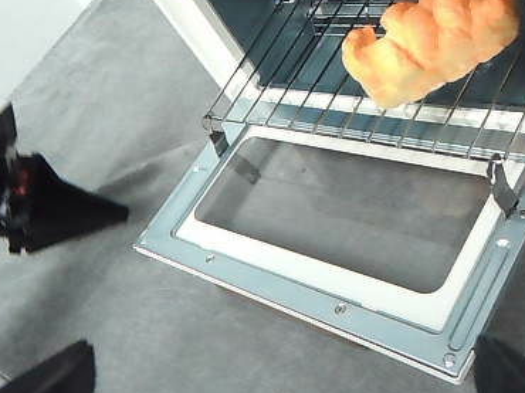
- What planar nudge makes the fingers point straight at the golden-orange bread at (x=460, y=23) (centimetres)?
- 9.8 cm right and 3.7 cm up.
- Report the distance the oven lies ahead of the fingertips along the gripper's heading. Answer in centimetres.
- 32.9 cm.
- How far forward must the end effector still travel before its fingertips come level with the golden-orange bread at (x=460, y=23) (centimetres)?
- 26.7 cm.
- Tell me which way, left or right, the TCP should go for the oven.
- Right.
